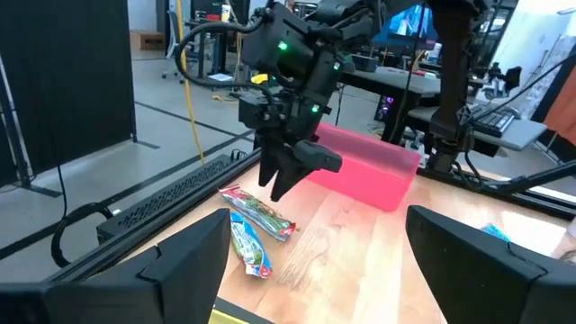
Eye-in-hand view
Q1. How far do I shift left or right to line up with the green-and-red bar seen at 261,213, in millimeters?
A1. Roughly 53 mm to the left.

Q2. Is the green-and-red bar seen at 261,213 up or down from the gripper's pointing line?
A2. Move the gripper down.

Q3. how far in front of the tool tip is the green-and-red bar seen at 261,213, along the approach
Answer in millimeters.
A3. 276 mm in the pointing direction.

